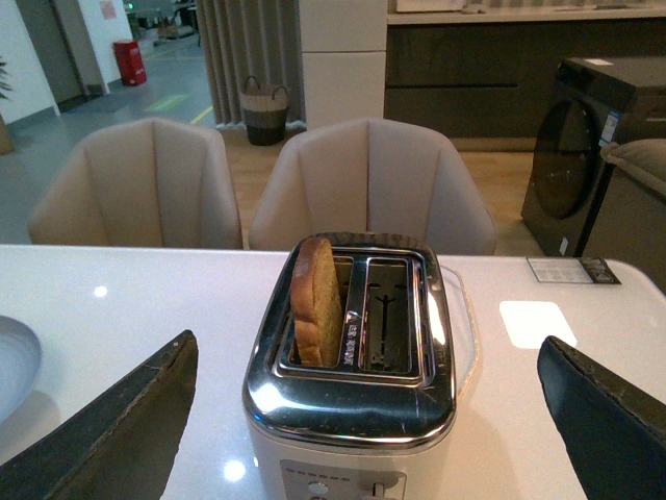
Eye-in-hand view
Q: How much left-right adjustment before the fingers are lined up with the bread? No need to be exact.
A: 2 cm left.
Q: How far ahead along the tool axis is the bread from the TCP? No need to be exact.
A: About 19 cm.
